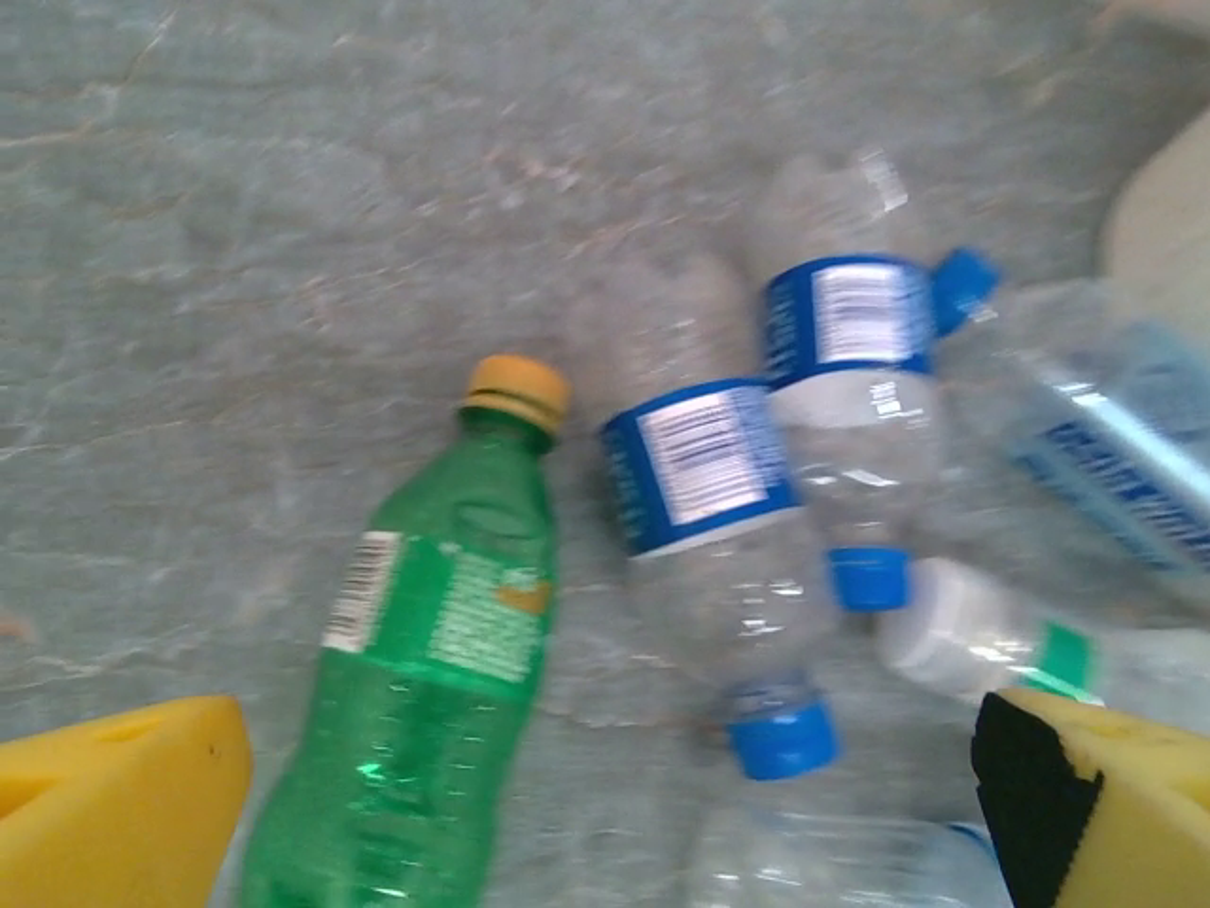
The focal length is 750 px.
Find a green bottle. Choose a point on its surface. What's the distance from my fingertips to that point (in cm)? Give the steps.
Where the fingertips would meet: pixel (605, 731), depth ≈ 9.4 cm
Green bottle: pixel (426, 700), depth ≈ 17.8 cm
Forward = object depth − fingertip depth = 17.8 − 9.4 = 8.4 cm
Right of the fingertips ≈ -4.2 cm
Down from the fingertips ≈ 2.4 cm
Total distance = √(forward² + right² + down²) = √(8.4² + (-4.2)² + 2.4²) = 9.7 cm
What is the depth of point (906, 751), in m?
0.250
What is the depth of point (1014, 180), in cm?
34.2
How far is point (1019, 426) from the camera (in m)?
0.267
